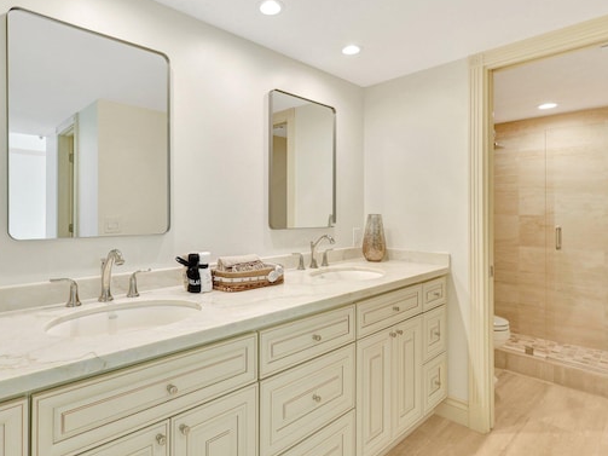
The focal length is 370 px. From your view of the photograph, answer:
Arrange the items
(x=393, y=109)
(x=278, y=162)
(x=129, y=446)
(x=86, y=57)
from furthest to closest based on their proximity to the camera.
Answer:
(x=393, y=109), (x=278, y=162), (x=86, y=57), (x=129, y=446)

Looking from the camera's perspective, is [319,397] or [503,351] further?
[503,351]

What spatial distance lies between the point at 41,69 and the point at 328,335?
4.92 feet

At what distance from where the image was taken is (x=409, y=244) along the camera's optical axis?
262 centimetres

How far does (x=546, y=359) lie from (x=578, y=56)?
2241 millimetres

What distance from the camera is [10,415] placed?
768 mm

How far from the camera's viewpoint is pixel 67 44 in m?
1.35

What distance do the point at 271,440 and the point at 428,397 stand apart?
1240 mm

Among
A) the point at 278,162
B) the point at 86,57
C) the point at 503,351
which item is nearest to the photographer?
the point at 86,57

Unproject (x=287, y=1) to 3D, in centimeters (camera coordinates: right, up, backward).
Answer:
(-8, 102, -166)

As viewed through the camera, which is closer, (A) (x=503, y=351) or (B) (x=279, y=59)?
(B) (x=279, y=59)

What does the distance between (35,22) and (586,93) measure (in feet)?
12.0

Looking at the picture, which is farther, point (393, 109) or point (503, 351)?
point (503, 351)

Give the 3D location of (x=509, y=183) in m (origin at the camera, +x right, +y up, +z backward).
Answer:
(2.05, 0.46, -3.96)

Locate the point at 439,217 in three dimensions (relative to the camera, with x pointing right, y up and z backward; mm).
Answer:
(858, 72, -2482)

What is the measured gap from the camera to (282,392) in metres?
1.37

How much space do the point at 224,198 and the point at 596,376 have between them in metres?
2.92

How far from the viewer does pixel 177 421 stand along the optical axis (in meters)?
1.06

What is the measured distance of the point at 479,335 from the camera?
234 centimetres

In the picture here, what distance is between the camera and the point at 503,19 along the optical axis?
6.28 feet

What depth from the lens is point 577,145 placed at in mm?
3587

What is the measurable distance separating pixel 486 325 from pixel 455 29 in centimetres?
167

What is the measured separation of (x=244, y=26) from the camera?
72.6 inches
